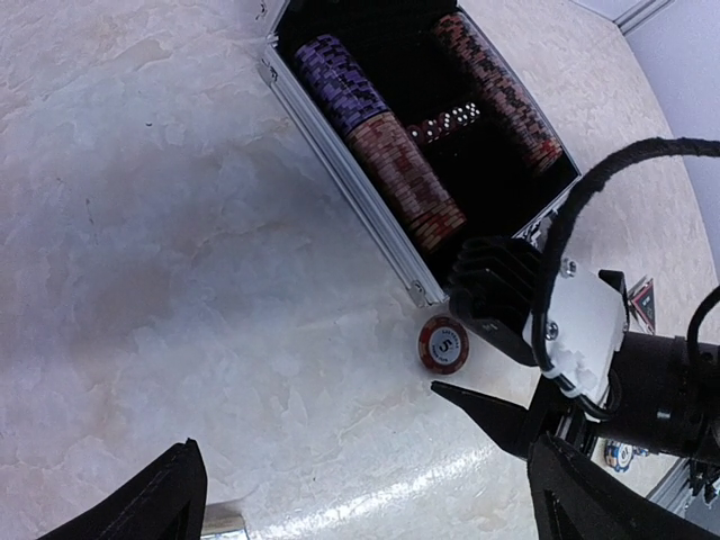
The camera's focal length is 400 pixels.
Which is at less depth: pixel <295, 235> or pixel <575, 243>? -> It looks like pixel <295, 235> is nearer.
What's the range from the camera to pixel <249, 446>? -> Around 20.8 cm.
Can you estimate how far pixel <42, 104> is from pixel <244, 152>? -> Close to 15.8 cm.
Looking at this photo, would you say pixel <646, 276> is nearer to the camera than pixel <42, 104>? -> No.
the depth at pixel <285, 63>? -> 23.0 cm, roughly.
